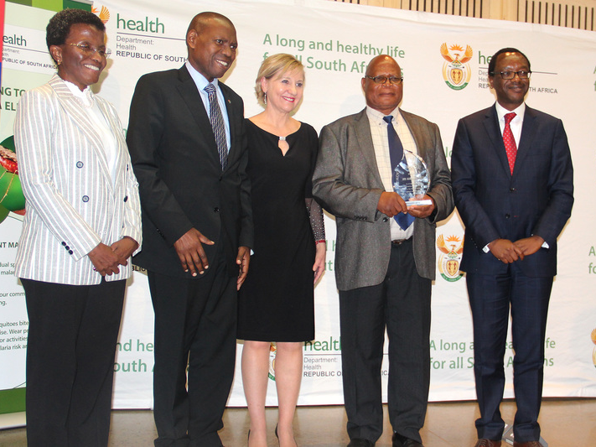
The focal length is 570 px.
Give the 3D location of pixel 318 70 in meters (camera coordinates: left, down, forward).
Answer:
(-0.15, -1.08, 4.01)

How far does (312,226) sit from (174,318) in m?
0.94

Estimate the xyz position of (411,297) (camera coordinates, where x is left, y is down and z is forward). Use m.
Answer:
(-0.58, 0.38, 2.91)

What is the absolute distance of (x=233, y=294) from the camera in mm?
2611

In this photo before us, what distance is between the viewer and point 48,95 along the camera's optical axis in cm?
222

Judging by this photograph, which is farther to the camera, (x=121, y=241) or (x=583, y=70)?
(x=583, y=70)

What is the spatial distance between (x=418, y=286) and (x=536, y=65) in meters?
2.37

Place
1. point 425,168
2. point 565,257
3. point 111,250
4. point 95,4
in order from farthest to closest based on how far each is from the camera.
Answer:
point 565,257
point 95,4
point 425,168
point 111,250

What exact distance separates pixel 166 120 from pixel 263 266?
853 millimetres

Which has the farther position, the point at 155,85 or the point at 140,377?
the point at 140,377

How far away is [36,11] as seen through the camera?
10.7ft

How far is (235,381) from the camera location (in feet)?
12.6

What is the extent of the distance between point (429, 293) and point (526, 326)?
517mm

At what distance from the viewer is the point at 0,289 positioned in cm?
326

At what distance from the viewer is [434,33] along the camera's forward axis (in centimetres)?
416

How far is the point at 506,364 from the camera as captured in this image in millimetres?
4229

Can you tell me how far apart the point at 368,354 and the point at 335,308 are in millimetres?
1105

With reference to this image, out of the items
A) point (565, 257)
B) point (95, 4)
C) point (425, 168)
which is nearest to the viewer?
point (425, 168)

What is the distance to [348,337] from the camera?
9.61 feet

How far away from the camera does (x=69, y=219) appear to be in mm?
2125

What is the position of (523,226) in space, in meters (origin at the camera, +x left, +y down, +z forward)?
(-1.17, 0.01, 2.93)

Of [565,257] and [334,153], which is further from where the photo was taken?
[565,257]

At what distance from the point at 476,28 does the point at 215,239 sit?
112 inches
